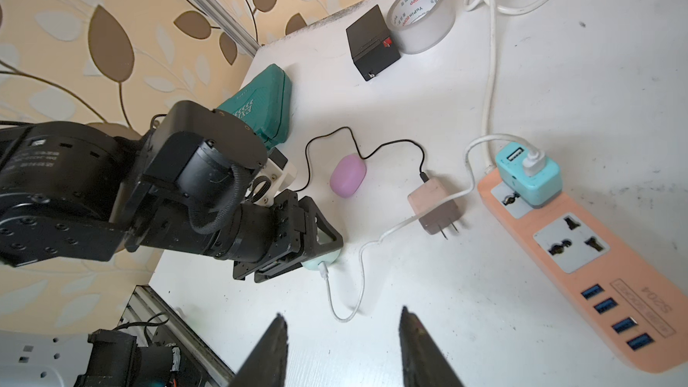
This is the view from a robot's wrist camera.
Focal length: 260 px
From the lens, the teal USB adapter at 528,175 is about 0.191 metres away.
The z-distance from the camera to the purple case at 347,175 is 0.370 metres.
The gap between the jaw tips and the pink adapter at 427,195 is about 0.215 metres.
The end effector points straight at the teal USB adapter at 528,175 after shifting 0.138 metres to the right and 0.007 metres up.
The orange power strip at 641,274 lies roughly 0.214 metres from the fingertips.
